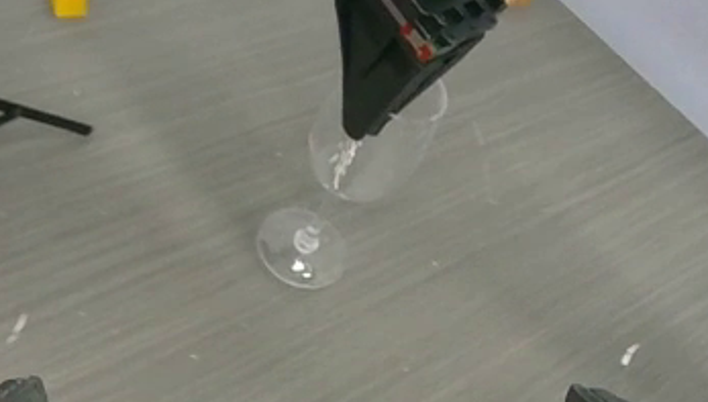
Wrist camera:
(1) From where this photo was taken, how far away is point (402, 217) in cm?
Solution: 70.8 centimeters
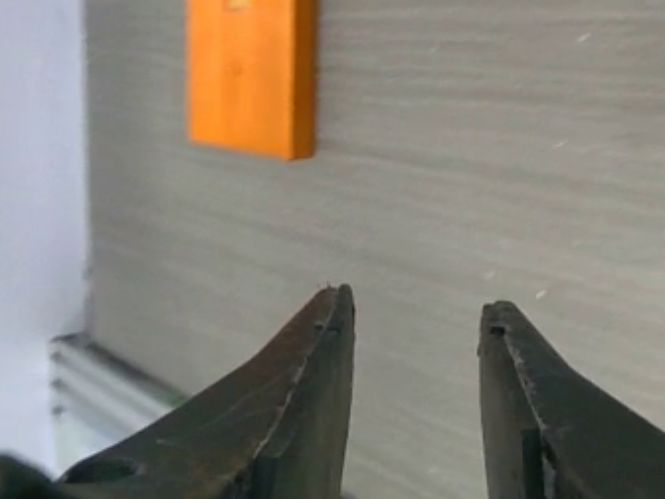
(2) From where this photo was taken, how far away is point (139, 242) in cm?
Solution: 74.7 centimeters
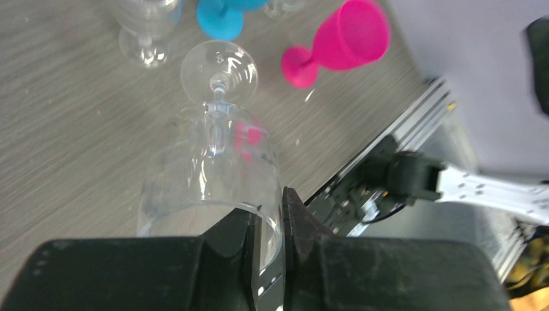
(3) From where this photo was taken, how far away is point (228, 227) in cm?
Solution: 8.8 centimeters
